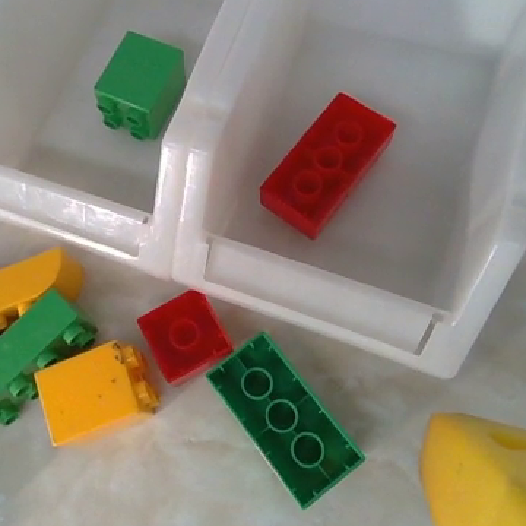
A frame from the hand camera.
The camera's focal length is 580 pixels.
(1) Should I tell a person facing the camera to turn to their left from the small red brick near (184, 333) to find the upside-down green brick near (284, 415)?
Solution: yes
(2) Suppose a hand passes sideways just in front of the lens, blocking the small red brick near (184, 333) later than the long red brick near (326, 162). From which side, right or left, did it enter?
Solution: right
